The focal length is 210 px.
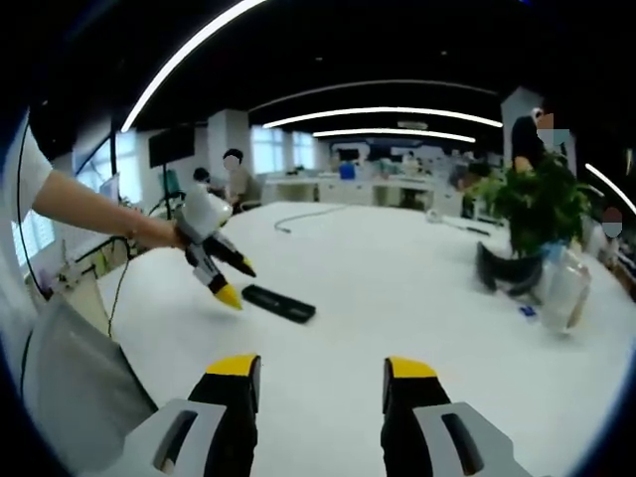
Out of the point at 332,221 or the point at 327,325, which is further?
the point at 332,221

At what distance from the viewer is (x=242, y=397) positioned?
0.067 meters

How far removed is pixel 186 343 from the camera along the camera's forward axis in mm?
261

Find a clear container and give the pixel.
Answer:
(556, 287)

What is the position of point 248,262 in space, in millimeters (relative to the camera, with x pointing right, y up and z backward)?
(-133, -14, -385)

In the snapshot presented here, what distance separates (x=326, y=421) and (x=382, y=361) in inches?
4.22

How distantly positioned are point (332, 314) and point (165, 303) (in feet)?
1.135

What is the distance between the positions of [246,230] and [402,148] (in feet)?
16.276

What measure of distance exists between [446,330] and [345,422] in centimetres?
20.8

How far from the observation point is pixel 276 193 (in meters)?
3.187

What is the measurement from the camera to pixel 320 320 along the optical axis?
31.8cm

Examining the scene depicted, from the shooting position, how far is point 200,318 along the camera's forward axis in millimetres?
318

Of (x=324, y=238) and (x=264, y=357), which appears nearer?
(x=264, y=357)

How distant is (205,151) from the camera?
3433mm

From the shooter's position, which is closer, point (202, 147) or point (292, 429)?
point (292, 429)

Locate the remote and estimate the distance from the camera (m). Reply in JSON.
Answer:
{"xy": [278, 304], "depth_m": 0.339}

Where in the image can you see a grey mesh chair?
(70,387)

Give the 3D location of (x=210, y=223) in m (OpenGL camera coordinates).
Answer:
(-0.162, 0.048, -0.281)

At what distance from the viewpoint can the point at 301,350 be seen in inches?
10.36

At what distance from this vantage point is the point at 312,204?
3.972 feet
